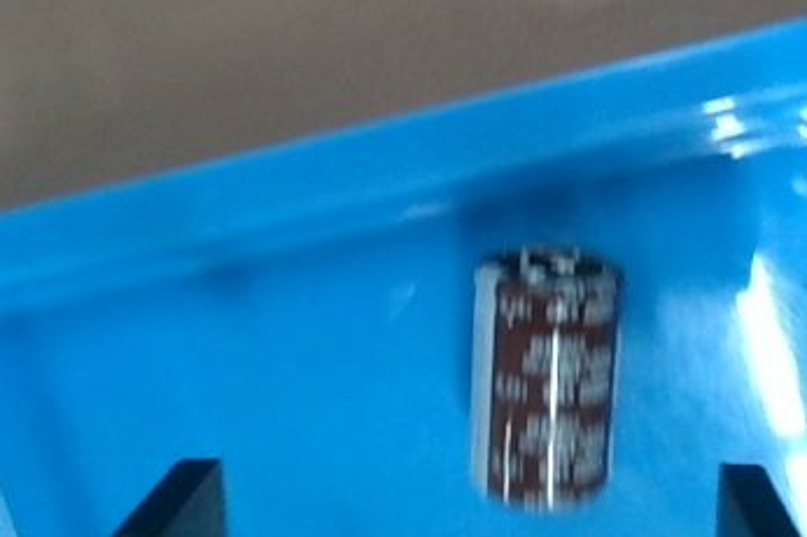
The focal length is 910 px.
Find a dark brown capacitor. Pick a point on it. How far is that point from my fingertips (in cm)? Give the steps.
Where the fingertips would meet: at (470, 518), depth: about 16.4 cm
Dark brown capacitor: at (549, 377), depth: about 17.3 cm
Ahead = object depth - fingertip depth = 17.3 - 16.4 = 0.9 cm
Right of the fingertips: about 1.4 cm
Down from the fingertips: about -2.4 cm
Straight-line distance = sqrt(ahead^2 + right^2 + down^2) = sqrt(0.9^2 + 1.4^2 + (-2.4)^2) = 2.9 cm
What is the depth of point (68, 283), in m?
0.185
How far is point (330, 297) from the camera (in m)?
0.202
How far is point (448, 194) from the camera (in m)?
0.173
